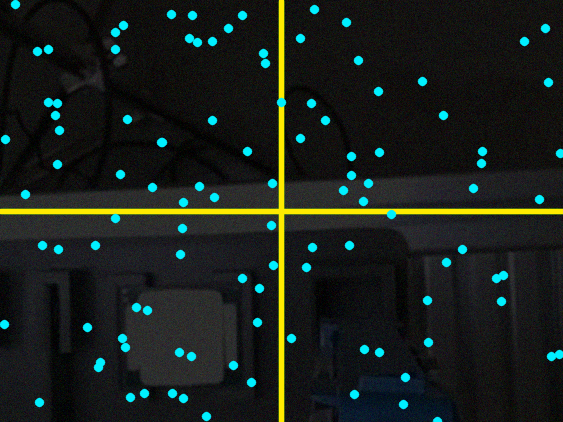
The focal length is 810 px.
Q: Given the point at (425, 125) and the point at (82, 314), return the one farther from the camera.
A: the point at (425, 125)
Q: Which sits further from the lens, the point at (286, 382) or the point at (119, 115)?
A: the point at (119, 115)
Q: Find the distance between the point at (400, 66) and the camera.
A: approximately 121.4 centimeters
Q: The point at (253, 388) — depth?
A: approximately 35.9 centimeters
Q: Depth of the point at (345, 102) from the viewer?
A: approximately 121.5 centimeters
